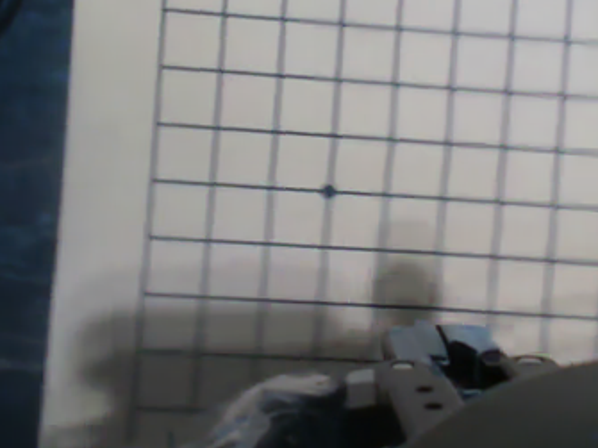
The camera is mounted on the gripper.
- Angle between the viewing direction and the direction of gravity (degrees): 8°
